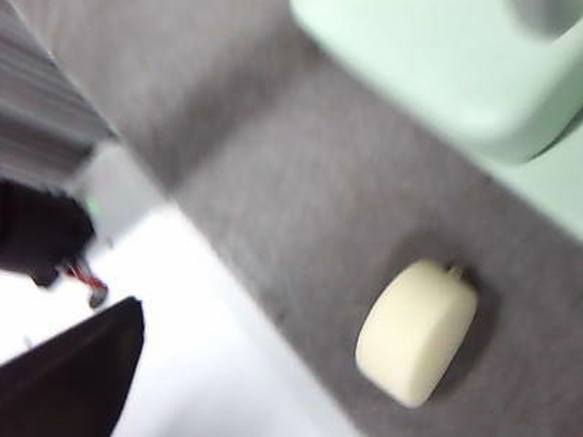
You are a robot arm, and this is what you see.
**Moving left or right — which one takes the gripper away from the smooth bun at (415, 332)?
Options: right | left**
left

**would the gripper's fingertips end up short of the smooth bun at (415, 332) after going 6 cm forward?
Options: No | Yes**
Yes

